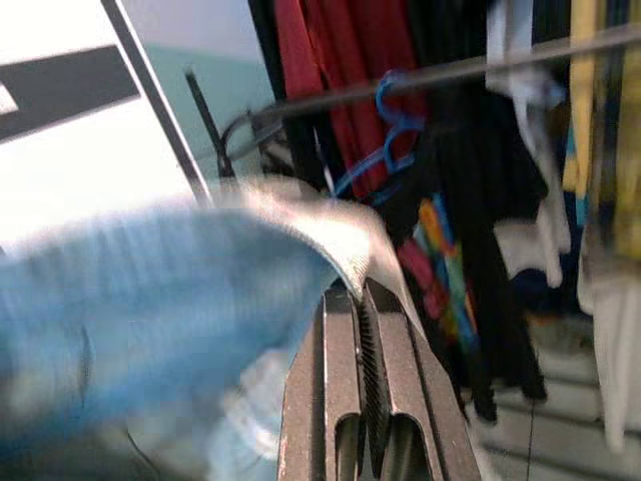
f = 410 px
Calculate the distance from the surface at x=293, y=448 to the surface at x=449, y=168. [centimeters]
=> 56.5 cm
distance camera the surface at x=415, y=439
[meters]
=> 0.069 m
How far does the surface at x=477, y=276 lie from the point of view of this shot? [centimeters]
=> 62.9 cm
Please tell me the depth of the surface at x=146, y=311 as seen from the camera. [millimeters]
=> 156 mm
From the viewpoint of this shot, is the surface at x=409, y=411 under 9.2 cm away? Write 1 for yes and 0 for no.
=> 1
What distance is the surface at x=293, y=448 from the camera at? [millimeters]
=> 65 mm
